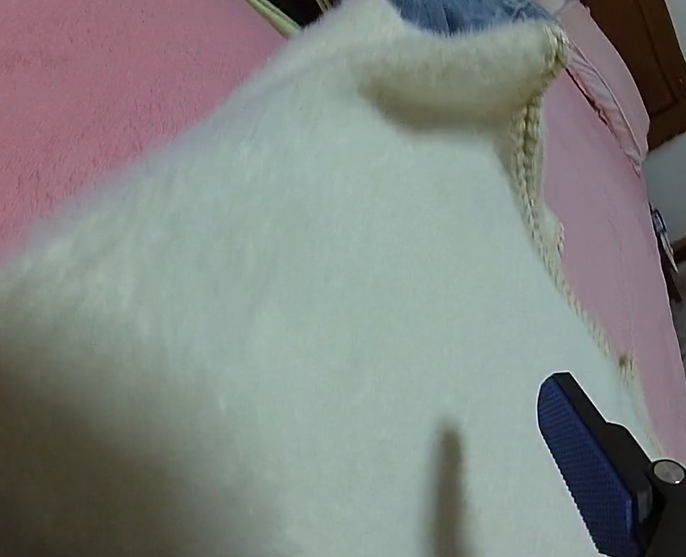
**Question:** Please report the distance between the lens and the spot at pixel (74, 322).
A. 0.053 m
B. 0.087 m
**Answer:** B.

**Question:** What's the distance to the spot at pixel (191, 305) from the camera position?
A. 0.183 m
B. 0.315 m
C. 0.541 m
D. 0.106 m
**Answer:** D.

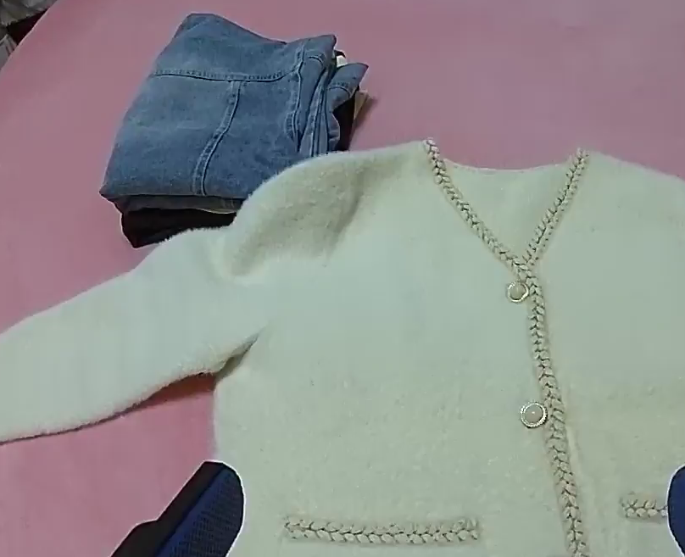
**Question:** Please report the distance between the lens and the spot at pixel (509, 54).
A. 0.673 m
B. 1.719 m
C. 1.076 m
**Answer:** A.

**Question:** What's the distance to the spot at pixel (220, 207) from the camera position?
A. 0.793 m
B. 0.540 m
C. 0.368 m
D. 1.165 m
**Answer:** B.

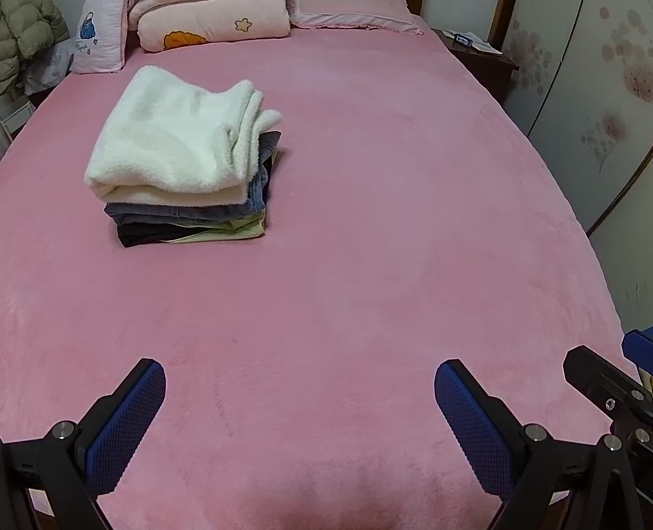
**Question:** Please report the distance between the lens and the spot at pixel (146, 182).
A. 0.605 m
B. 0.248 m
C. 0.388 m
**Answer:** C.

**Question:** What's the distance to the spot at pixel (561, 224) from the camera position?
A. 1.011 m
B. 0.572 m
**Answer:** B.

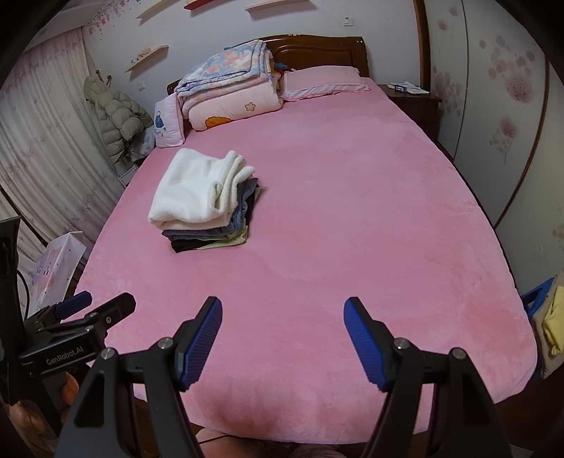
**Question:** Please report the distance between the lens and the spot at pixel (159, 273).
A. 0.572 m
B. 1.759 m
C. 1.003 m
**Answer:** A.

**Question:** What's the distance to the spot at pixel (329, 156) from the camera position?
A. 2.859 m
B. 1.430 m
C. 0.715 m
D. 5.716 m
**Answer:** C.

